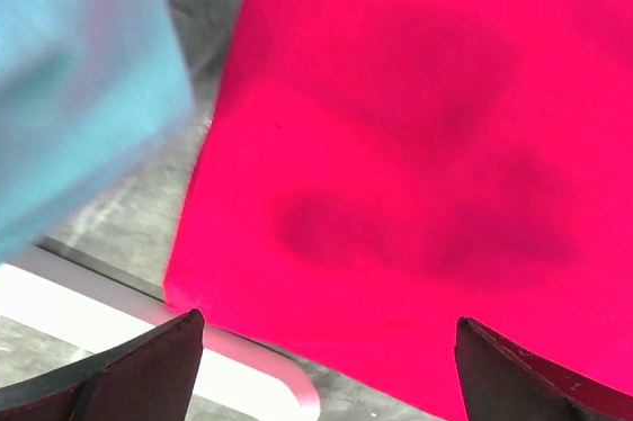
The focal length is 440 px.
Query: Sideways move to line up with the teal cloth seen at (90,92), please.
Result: 5.1 centimeters to the left, more or less.
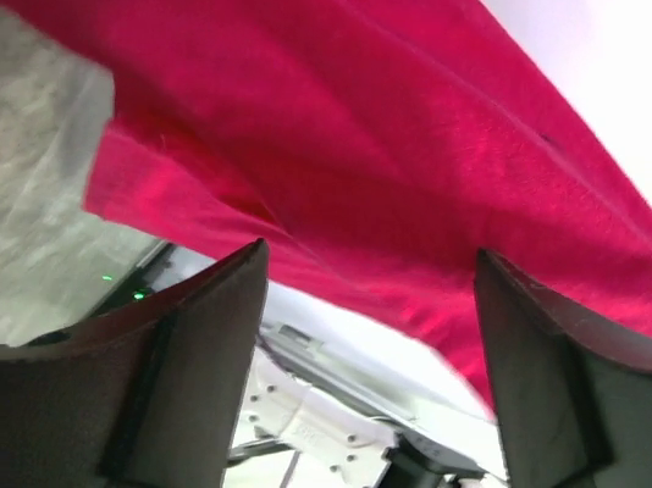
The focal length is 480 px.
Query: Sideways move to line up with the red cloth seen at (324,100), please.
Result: 1.5 centimeters to the left, more or less.
